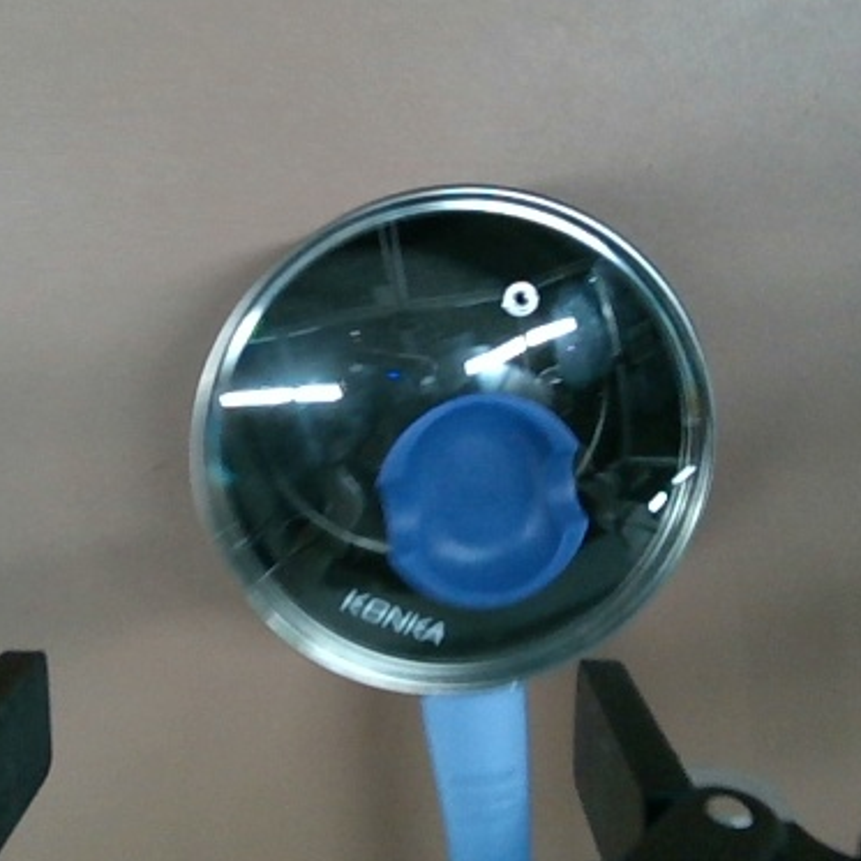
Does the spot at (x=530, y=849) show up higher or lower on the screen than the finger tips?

Lower

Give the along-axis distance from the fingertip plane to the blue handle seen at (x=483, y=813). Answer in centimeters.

About 14.3 centimeters

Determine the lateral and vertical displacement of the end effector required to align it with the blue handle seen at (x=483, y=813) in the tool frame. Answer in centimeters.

Right by 5.1 centimeters and down by 10.8 centimeters

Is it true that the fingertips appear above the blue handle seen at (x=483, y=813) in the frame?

Yes

